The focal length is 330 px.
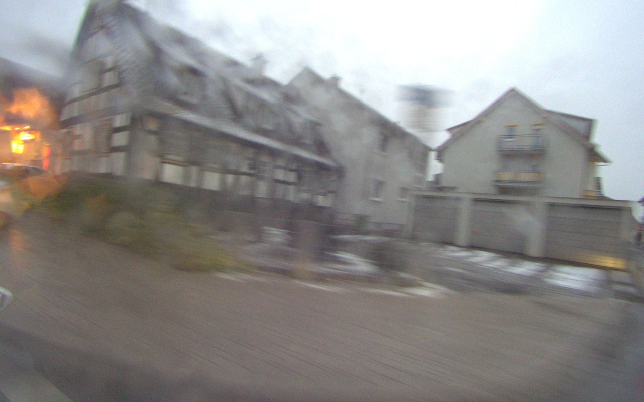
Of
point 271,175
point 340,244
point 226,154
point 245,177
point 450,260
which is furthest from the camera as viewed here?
point 271,175

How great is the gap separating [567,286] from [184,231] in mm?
10037

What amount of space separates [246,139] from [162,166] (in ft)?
12.3

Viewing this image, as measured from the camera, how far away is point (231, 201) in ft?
34.9

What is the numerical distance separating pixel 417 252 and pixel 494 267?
5.86 meters

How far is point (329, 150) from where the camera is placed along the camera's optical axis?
21285mm

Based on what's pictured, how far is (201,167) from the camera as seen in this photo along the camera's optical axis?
1330 centimetres

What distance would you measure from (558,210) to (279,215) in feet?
38.8

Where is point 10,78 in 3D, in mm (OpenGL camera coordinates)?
(-26951, 10896, -28529)

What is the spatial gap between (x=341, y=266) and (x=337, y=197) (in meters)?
13.5

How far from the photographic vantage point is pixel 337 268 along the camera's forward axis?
23.2ft

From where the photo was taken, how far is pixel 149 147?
11.7 m

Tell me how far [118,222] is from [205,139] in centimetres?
707

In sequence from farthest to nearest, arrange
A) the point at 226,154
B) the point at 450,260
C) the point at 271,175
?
1. the point at 271,175
2. the point at 226,154
3. the point at 450,260

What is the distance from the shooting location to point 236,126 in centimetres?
1481

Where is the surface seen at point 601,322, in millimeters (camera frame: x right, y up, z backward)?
(5031, -1953, -5982)

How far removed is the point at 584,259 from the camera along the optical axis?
1315 centimetres

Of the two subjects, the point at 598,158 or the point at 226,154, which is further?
the point at 598,158

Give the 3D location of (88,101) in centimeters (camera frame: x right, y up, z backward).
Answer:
(-983, 436, -1384)

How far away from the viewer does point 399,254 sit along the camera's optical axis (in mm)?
6949

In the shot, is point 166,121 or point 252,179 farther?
point 252,179

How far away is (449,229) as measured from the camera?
54.5ft

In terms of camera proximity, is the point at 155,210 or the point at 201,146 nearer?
the point at 155,210
